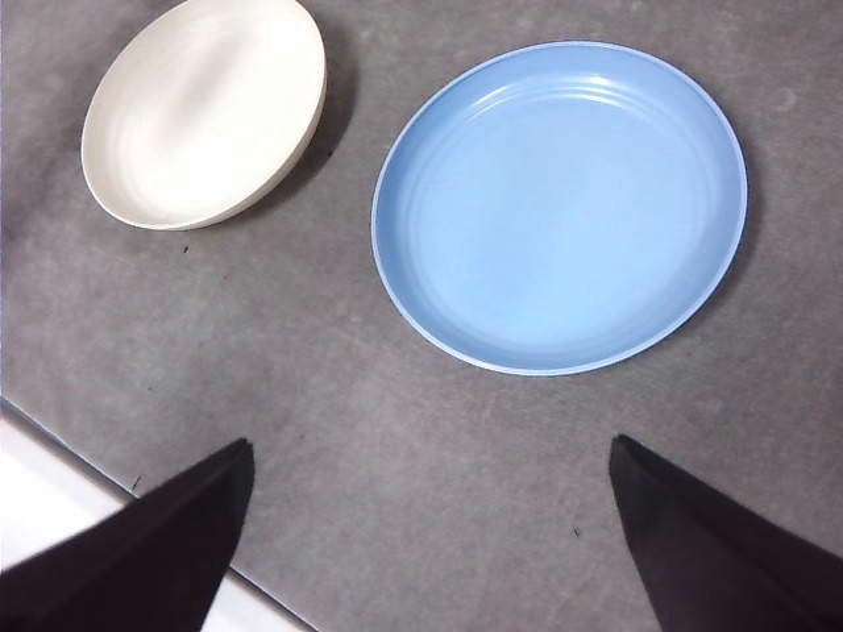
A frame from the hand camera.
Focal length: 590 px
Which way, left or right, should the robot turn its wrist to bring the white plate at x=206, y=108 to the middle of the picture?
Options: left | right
left
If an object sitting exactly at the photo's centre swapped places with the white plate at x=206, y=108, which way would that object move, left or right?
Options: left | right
left
